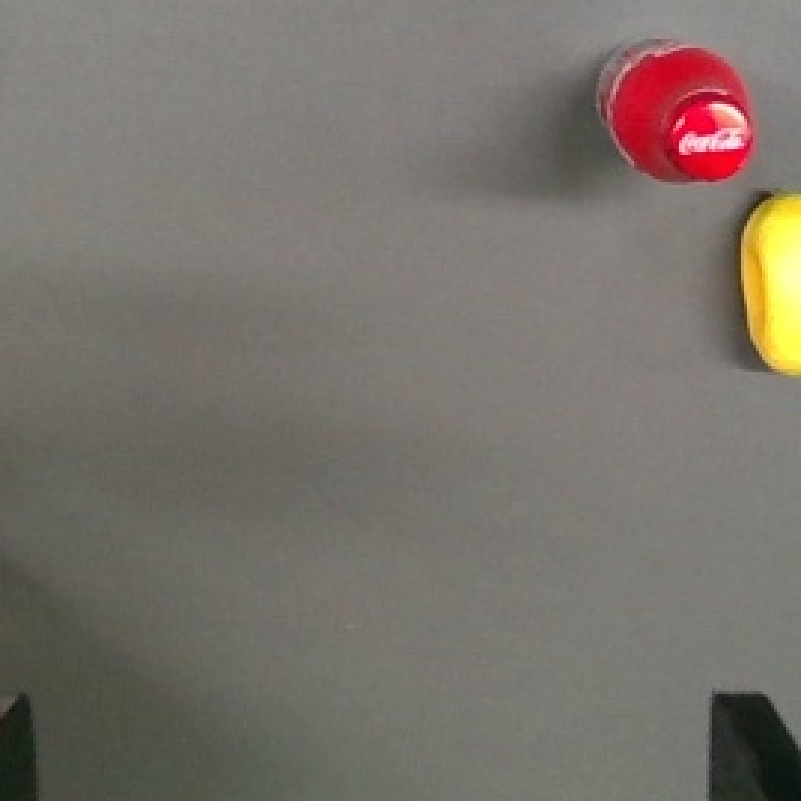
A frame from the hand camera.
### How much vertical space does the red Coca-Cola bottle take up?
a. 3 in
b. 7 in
b

